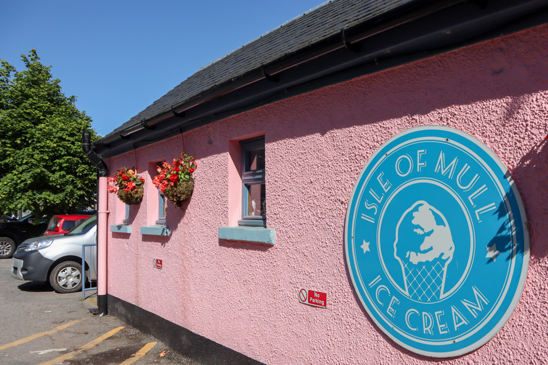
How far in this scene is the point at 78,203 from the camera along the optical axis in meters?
18.1

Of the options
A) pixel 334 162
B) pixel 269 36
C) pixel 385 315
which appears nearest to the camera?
pixel 385 315

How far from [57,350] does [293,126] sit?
5.15 meters

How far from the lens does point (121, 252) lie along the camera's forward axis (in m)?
7.79

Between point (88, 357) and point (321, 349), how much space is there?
3.94 m

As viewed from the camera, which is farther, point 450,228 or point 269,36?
point 269,36

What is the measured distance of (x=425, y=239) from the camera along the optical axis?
2869 millimetres

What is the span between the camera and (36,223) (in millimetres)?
17891

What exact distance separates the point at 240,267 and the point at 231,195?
0.87m

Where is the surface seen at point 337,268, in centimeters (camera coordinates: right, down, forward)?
(53, 71, 349)

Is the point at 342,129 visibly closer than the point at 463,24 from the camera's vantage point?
No

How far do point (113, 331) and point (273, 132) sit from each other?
5.00 m

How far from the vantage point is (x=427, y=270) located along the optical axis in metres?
2.83

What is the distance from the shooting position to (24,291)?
11.3m

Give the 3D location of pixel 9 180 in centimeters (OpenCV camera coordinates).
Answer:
(-1039, -8, 1641)

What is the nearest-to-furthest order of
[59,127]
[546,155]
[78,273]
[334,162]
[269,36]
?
[546,155] < [334,162] < [269,36] < [78,273] < [59,127]

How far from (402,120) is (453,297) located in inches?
50.0

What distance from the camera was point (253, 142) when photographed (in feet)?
16.1

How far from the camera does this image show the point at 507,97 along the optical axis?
252cm

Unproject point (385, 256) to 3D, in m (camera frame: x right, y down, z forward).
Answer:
(0.82, 0.55, 3.09)

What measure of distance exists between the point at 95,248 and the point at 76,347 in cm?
504

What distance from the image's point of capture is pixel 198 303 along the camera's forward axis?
212 inches

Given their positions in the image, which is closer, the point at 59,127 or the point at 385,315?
the point at 385,315
